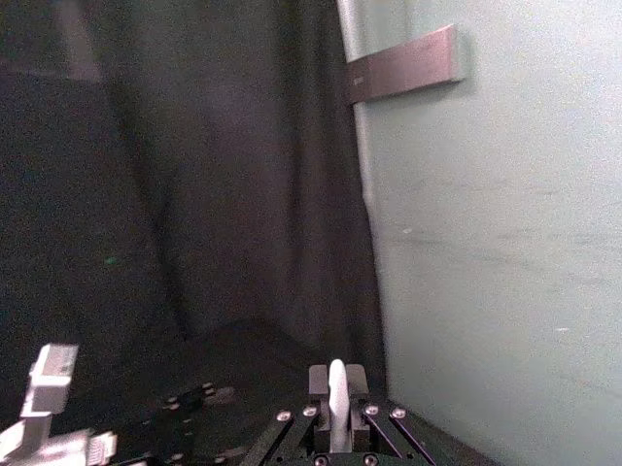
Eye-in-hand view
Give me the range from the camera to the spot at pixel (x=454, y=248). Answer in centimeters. It's roughly 78.7cm from the lens.
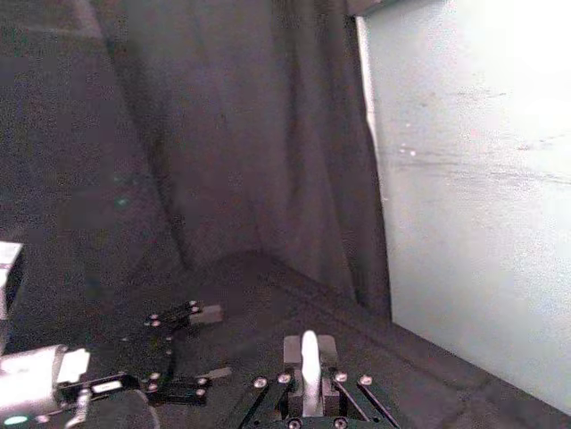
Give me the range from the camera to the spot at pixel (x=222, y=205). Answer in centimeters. It's roughly 82.3cm from the lens.
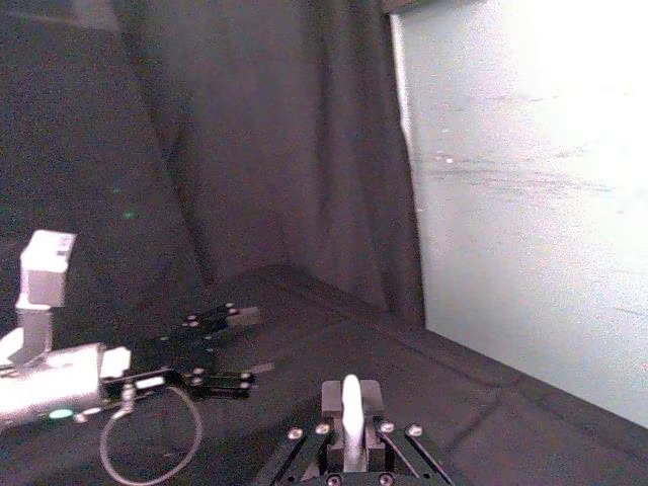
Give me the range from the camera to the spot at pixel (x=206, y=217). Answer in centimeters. It's roughly 82.7cm from the lens.
